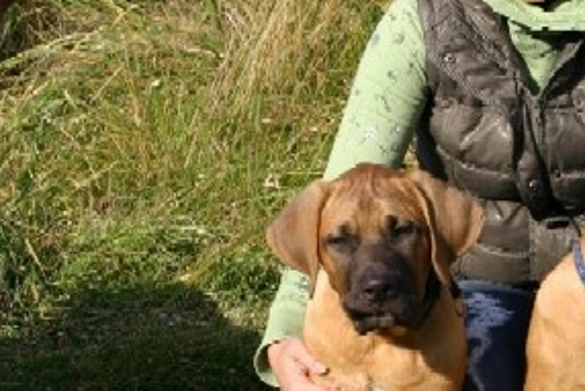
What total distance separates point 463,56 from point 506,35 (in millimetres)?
116

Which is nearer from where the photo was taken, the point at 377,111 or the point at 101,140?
the point at 377,111

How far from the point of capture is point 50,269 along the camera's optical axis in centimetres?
609

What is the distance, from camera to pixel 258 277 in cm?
601

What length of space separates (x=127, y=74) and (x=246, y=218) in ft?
3.45

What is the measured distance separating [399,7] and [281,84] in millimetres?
2162

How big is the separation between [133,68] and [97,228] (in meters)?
0.98

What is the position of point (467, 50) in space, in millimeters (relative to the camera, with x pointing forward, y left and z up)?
(4432, -432, 359)

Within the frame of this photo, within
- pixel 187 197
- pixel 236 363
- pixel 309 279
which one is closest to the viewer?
pixel 309 279

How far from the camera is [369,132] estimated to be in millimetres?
4511

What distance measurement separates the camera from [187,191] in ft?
21.3

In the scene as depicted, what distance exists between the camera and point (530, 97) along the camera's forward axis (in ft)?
14.5

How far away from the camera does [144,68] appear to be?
7.10 meters

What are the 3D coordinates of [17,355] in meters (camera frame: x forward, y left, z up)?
(5.62, 0.86, -0.50)

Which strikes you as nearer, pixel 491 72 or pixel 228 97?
pixel 491 72

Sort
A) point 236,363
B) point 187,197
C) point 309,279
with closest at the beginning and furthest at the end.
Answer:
point 309,279 < point 236,363 < point 187,197

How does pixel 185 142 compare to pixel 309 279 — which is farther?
pixel 185 142

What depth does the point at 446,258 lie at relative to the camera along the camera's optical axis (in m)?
4.11

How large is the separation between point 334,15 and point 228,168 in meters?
0.77

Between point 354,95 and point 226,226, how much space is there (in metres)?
1.77

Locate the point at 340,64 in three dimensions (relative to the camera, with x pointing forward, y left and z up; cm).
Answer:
(678, -18, 49)

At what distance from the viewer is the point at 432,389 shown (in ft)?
13.5

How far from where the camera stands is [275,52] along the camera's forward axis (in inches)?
265
